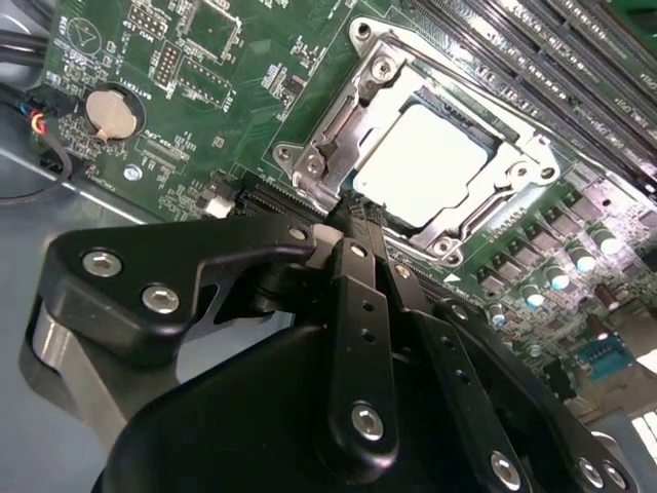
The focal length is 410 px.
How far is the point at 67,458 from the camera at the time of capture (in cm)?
26.6

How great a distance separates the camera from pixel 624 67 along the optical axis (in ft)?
0.46

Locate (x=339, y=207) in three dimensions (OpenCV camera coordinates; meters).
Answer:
(0.005, -0.014, 0.154)

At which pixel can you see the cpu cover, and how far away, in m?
(495, 210), 0.172 m

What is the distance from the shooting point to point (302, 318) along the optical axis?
10.9 cm

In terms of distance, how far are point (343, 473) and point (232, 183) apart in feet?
0.42

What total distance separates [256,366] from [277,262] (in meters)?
0.04

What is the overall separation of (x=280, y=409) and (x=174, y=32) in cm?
14.0

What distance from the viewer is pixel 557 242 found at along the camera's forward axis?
0.609ft

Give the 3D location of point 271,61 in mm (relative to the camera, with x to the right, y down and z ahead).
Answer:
(-20, -68, 150)

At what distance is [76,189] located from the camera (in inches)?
7.08

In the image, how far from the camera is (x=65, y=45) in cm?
15.2

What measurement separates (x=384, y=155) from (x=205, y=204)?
85mm

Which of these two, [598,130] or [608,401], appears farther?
[608,401]

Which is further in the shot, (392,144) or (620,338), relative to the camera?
(620,338)

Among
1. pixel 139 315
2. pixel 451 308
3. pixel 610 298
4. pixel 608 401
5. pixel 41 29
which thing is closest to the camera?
pixel 139 315

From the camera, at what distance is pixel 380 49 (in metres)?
0.14

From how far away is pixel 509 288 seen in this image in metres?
0.20
